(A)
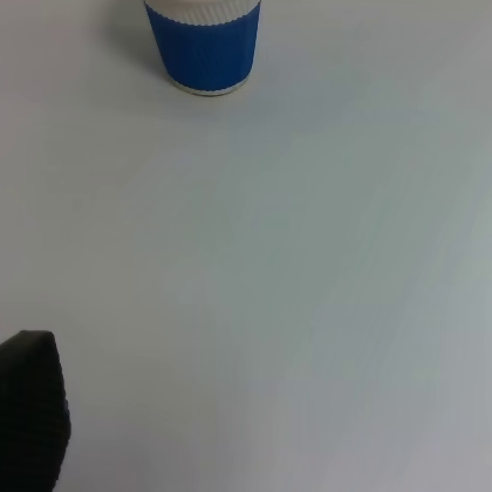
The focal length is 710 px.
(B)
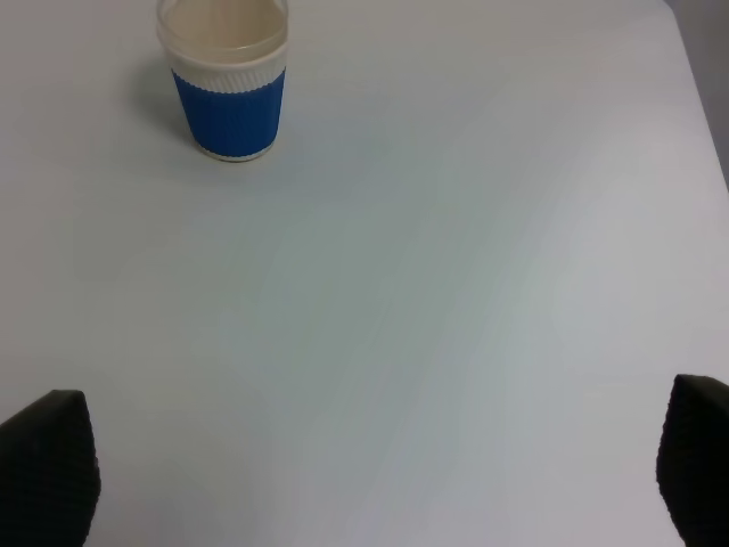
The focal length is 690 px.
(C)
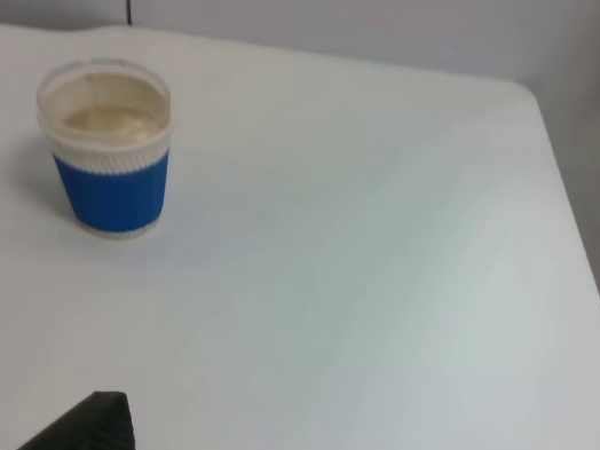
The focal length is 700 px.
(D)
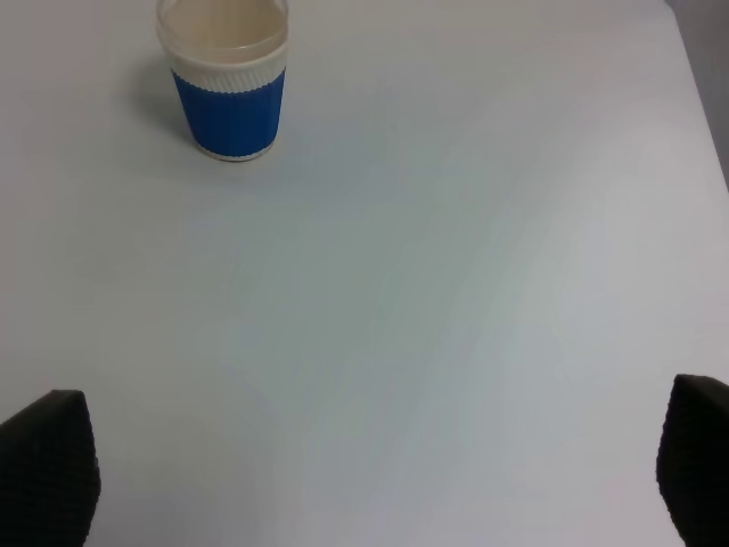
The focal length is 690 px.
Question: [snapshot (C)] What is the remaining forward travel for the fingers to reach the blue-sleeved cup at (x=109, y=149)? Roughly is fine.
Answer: Around 0.23 metres

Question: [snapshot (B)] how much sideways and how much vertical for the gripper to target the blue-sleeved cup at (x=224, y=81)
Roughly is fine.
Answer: 0.06 metres to the left, 0.03 metres up

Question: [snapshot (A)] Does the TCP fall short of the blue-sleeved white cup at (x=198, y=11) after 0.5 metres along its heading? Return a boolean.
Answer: False

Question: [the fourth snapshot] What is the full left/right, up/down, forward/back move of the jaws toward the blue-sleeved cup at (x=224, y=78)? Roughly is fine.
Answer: 0.06 metres to the left, 0.03 metres up, 0.23 metres forward

